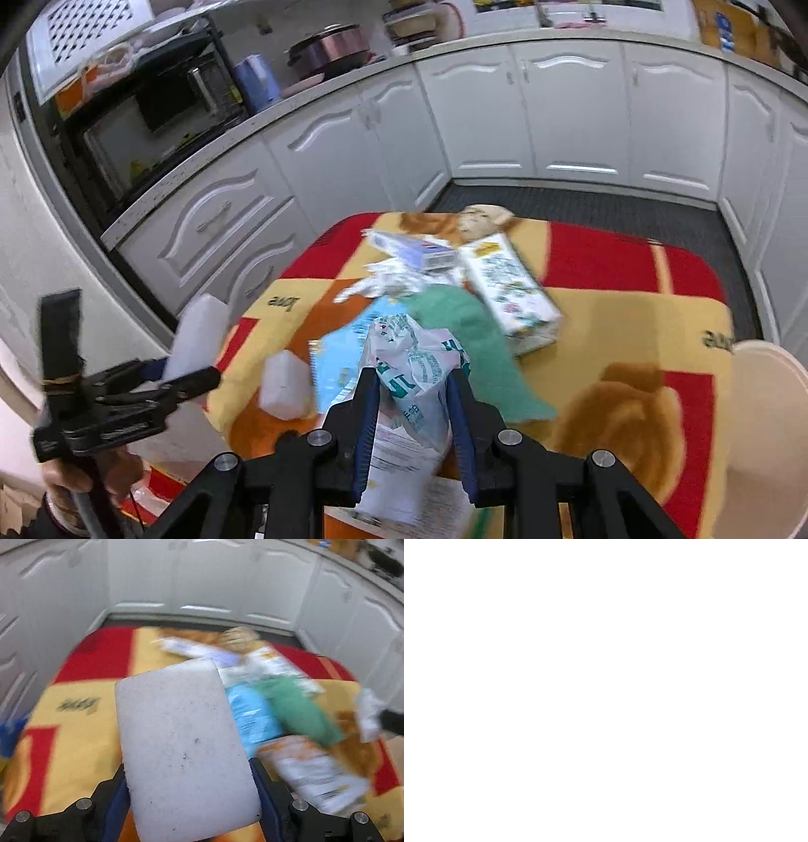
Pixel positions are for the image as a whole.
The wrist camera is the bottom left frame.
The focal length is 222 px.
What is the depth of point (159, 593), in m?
1.299
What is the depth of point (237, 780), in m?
0.095
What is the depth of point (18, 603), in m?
0.459
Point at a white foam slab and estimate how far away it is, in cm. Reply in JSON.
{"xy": [184, 747], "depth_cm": 10.3}
